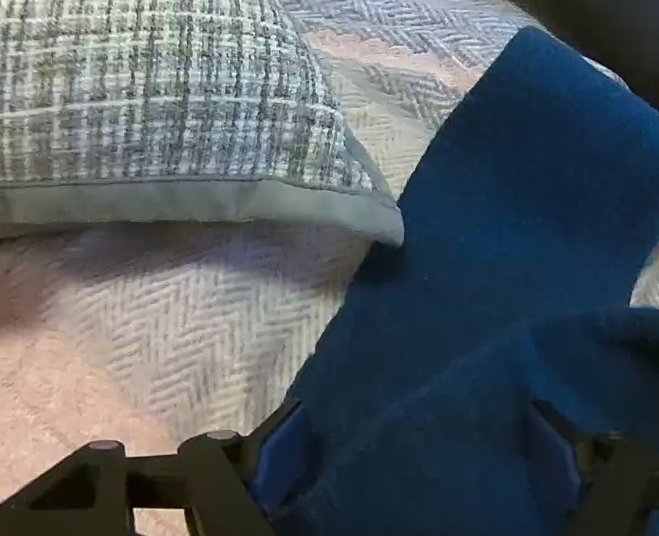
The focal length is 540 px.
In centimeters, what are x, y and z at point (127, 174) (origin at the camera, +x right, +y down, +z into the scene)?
(-7.2, -3.3, 18.0)

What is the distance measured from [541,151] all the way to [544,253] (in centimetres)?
4.2

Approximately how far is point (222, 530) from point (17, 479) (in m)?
0.151

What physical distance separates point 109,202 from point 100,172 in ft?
0.043

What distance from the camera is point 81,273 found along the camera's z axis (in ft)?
0.678

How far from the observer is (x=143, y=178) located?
0.599 ft

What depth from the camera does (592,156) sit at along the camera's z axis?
0.195 m

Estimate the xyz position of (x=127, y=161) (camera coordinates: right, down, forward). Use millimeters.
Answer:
(-72, -37, 177)

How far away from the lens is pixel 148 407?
7.40 inches

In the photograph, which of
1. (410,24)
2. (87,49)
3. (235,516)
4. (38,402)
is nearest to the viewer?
(235,516)

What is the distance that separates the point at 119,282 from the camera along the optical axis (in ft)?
0.678

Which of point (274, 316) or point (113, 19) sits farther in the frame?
point (274, 316)

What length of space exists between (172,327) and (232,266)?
1.38 inches

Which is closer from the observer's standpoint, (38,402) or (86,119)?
(86,119)

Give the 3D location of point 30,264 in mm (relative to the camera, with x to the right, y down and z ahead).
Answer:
(-130, -2, 208)

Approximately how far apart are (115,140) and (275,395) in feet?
0.347

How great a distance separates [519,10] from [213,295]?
1.023ft

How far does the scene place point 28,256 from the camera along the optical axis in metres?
0.209

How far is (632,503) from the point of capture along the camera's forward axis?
67mm

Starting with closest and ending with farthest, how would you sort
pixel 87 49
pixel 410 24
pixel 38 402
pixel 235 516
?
pixel 235 516, pixel 87 49, pixel 38 402, pixel 410 24

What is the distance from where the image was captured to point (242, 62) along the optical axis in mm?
185

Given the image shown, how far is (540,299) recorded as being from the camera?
0.197m

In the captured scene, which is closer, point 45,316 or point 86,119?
point 86,119
